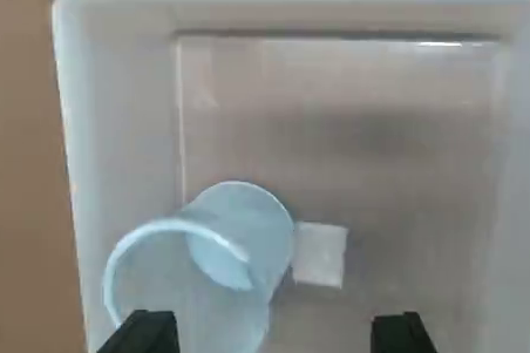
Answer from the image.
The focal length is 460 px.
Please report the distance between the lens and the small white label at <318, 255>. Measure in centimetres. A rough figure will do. That's 32 centimetres.
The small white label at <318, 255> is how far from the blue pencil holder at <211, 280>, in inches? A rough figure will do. 3 inches
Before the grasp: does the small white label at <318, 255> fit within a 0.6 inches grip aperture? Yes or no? No
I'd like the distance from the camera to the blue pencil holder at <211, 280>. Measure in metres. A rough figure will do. 0.34 metres.
